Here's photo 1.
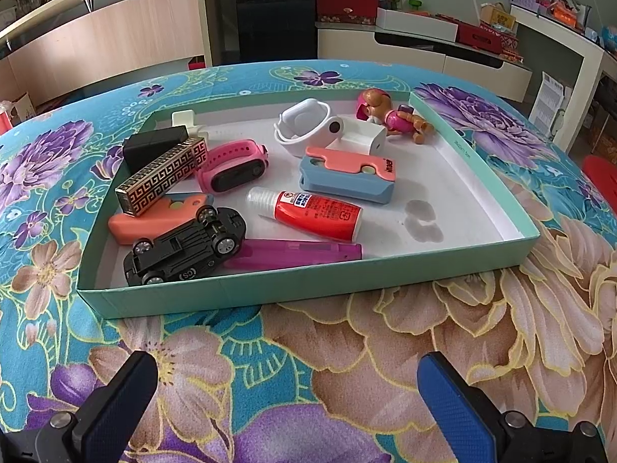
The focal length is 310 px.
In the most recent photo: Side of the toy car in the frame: left.
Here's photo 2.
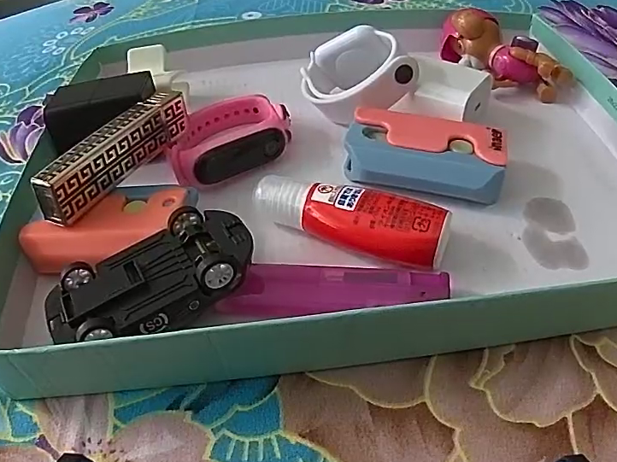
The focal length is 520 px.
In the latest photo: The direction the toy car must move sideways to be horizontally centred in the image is right.
